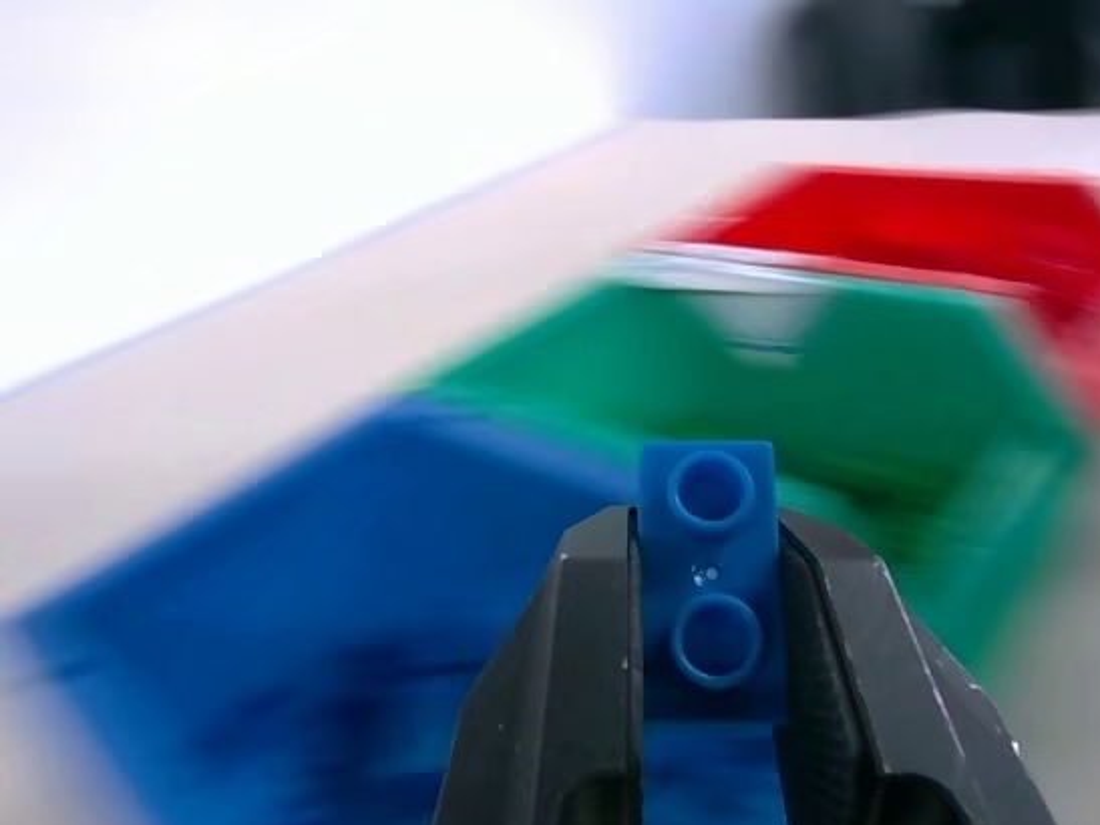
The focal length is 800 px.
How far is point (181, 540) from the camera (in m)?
0.192
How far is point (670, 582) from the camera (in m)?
0.083
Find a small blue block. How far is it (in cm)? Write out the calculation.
Location: (708, 493)
Endpoints: (704, 443), (716, 717)
Span in pixels = √((716 − 704)² + (717 − 443)²) = 274 px
Physical span ≈ 2.9 cm
Depth = focal length × physical span / span in pixels = 800 × 2.9 / 274 = 8.5 cm
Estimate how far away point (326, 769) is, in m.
0.203
